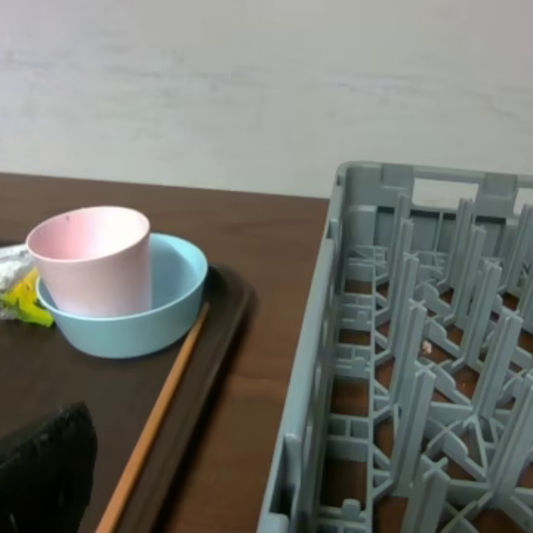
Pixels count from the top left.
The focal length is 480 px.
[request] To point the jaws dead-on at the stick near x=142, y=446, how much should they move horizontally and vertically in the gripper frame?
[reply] Move 10.4cm to the left and 14.0cm down to align with the stick near x=142, y=446.
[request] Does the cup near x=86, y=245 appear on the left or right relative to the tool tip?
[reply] Left!
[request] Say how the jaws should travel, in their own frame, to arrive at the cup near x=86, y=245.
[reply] The fingertips will meet the cup near x=86, y=245 after a gripper-frame move of 17.2cm to the left, 6.0cm down and 24.8cm forward.
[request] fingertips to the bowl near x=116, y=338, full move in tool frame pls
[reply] In the end effector's own frame, reaching the bowl near x=116, y=338 takes a move of 14.0cm to the left, 10.9cm down and 20.1cm forward.
